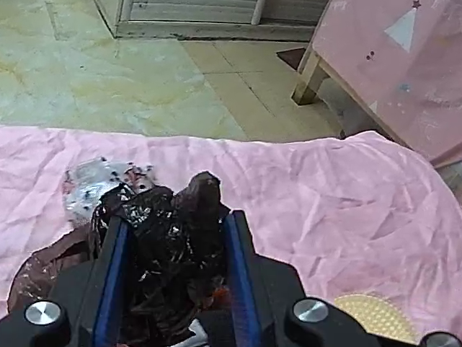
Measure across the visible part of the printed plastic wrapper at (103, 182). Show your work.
Physical span ≈ 5.3 cm
Opposite edges: (64, 205), (137, 163)
Span in the image = sqrt((137 - 64)^2 + (205 - 163)^2) = 84 px
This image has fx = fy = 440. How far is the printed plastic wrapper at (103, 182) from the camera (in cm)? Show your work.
Depth = focal length * physical span / span in the image = 440 * 5.3 / 84 = 27.8 cm
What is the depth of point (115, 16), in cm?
199.9
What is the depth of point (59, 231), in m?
0.260
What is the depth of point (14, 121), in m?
1.445
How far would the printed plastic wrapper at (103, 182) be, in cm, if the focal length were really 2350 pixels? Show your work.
Depth = focal length * physical span / span in the image = 2350 * 5.3 / 84 = 148.3 cm
